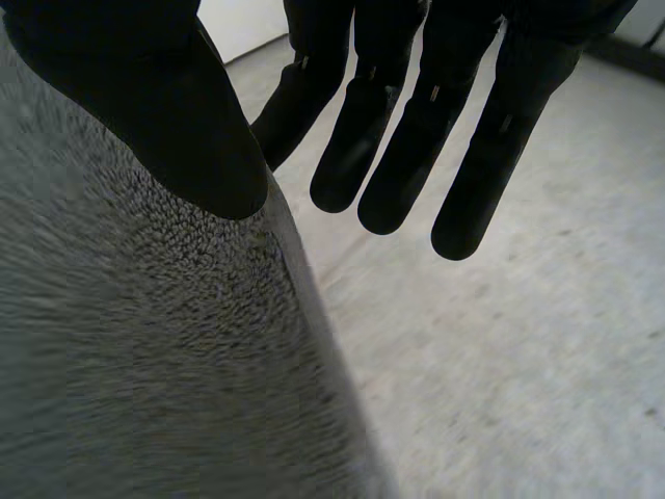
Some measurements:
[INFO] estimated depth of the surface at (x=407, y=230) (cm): 72.5
